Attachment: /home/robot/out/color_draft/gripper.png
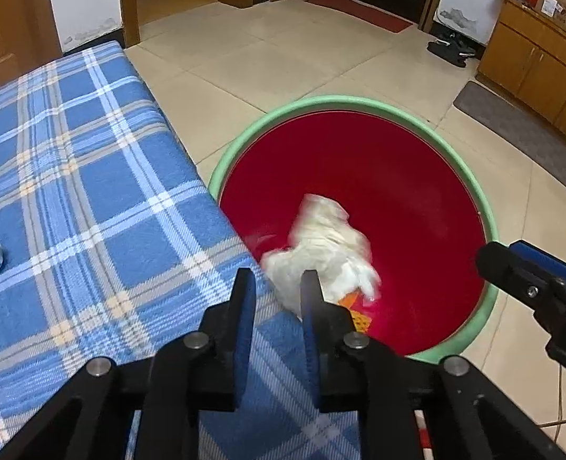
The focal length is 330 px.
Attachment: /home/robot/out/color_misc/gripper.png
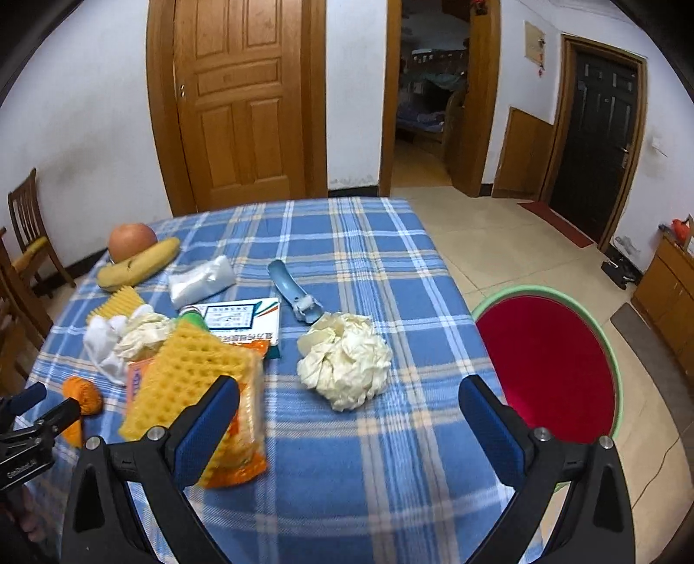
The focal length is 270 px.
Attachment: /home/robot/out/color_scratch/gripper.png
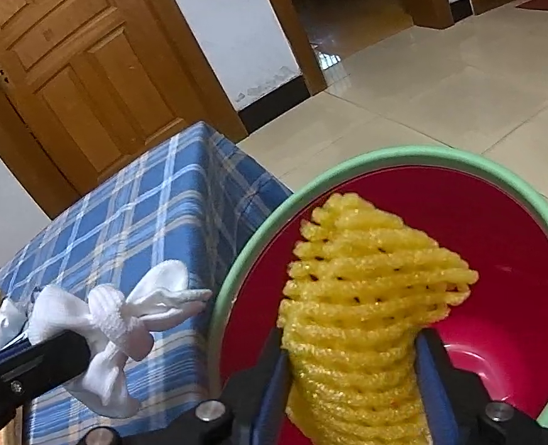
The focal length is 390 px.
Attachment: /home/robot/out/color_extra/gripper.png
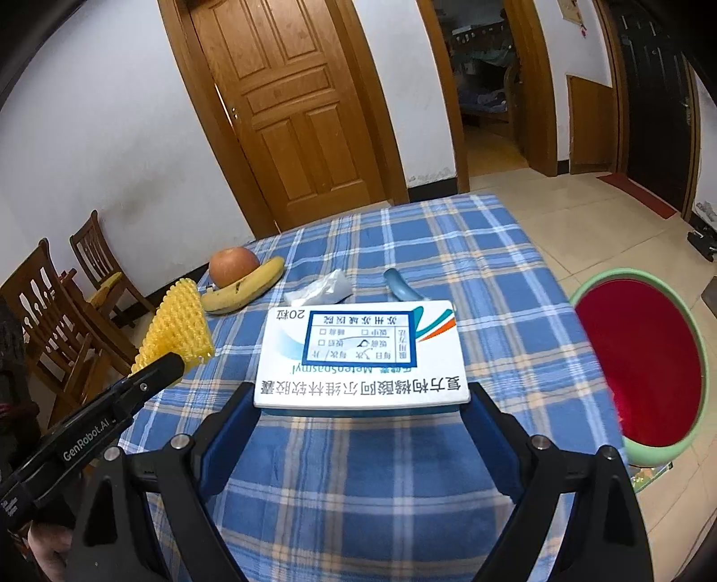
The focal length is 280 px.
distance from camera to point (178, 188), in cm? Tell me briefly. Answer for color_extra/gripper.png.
Point (178, 188) lies at roughly 124.2 cm from the camera.
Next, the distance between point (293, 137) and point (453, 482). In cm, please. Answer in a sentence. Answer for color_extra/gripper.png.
The vector from point (293, 137) to point (453, 482) has a length of 180.4 cm.
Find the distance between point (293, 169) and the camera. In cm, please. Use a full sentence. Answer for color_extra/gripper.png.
The distance from the camera to point (293, 169) comes out to 156.9 cm.
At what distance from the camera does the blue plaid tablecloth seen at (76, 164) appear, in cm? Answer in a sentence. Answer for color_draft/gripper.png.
The picture puts the blue plaid tablecloth seen at (76, 164) at a depth of 19.3 cm.
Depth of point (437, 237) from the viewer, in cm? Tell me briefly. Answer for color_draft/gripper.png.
Point (437, 237) sits 31.3 cm from the camera.
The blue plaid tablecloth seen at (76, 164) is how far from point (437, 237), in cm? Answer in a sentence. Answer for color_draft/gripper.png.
The real-world distance between point (437, 237) and the blue plaid tablecloth seen at (76, 164) is approximately 33.5 cm.
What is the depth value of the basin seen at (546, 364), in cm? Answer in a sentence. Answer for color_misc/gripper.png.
The z-distance from the camera to the basin seen at (546, 364) is 32.2 cm.
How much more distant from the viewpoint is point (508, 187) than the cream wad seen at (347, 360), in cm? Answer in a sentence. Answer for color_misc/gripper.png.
The range offset of point (508, 187) beyond the cream wad seen at (347, 360) is 184.4 cm.
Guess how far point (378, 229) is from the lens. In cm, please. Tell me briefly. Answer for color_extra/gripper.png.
Point (378, 229) has a depth from the camera of 39.8 cm.
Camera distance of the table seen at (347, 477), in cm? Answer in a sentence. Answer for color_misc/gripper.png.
Relative to the camera, the table seen at (347, 477) sits at a depth of 13.7 cm.
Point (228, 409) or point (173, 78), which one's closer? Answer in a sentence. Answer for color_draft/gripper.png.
Of point (173, 78) and point (228, 409), the camera is closer to point (228, 409).
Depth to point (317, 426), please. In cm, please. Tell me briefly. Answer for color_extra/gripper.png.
Looking through the camera, point (317, 426) is about 20.8 cm away.
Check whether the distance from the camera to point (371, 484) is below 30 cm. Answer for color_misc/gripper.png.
Yes.
